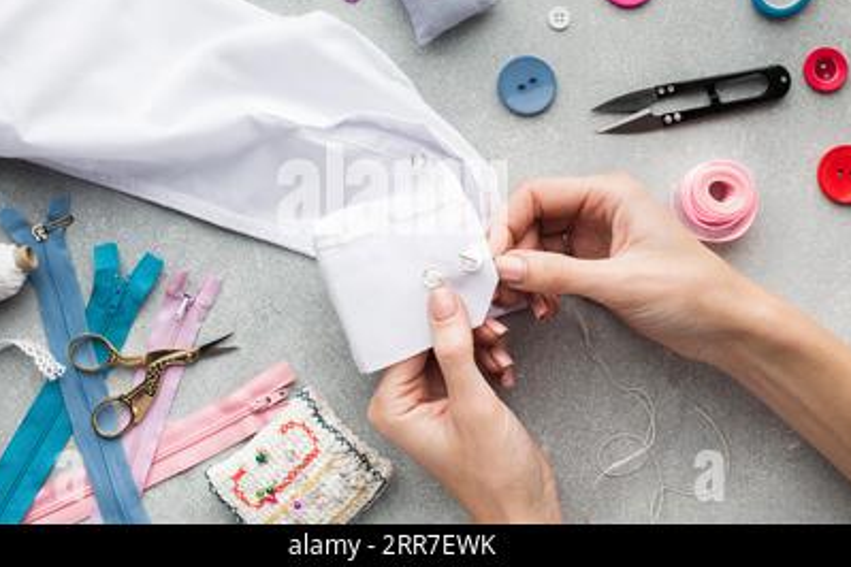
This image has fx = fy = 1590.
1. How wide should I open the fingers to get around the gold scissors seen at x=141, y=393?
0.05 m
2. How far from the camera would you say the gold scissors seen at x=141, y=393 is?
0.87 m
3. How long does the thread snips seen at x=698, y=86 measure from end to end?
0.11 m
4. What would you say the width of the white crochet item seen at x=301, y=470 is?
0.07 m
5. Set the gripper width for the thread snips seen at x=698, y=86: how wide is it?
0.02 m
